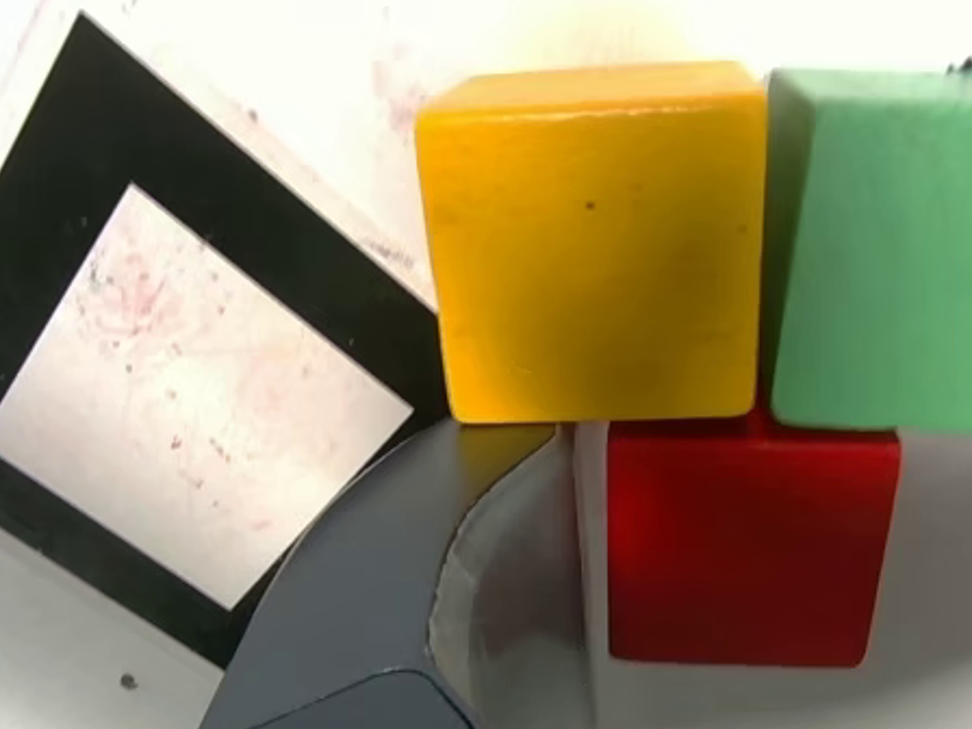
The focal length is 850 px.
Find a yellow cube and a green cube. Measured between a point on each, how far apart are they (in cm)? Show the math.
Yellow cube: at (595, 196), depth ~ 9.6 cm
Green cube: at (960, 218), depth ~ 9.3 cm
Offset across the image ~ 4.0 cm
Depth offset = 9.6 - 9.3 = 0.3 cm
Distance = sqrt(offset across the image**2 + depth offset**2) = sqrt(4.0**2 + 0.3**2) = 4.0 cm
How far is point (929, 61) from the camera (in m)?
0.123
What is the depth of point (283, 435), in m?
0.166
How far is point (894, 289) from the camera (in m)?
0.098
